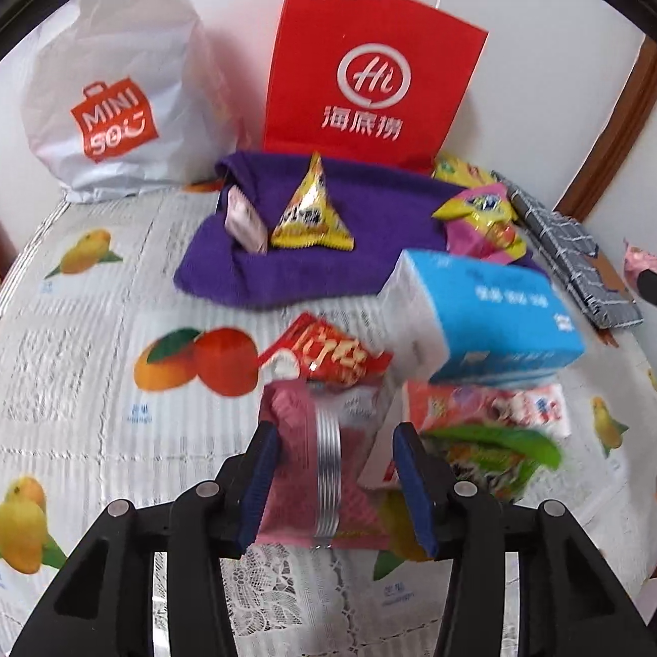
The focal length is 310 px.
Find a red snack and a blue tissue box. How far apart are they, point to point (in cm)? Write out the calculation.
Red snack: pixel (331, 357), depth ~ 17.8 cm
Blue tissue box: pixel (466, 320), depth ~ 16.8 cm
Offset in the image plane ~ 8.0 cm
Depth offset = 17.8 - 16.8 = 1.0 cm
Total distance = sqrt(offset in the image plane**2 + depth offset**2) = sqrt(8.0**2 + 1.0**2) = 8.1 cm
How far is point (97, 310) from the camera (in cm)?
18.2
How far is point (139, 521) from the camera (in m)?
0.063
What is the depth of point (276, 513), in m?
0.112
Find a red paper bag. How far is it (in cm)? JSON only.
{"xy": [328, 92], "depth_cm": 25.5}
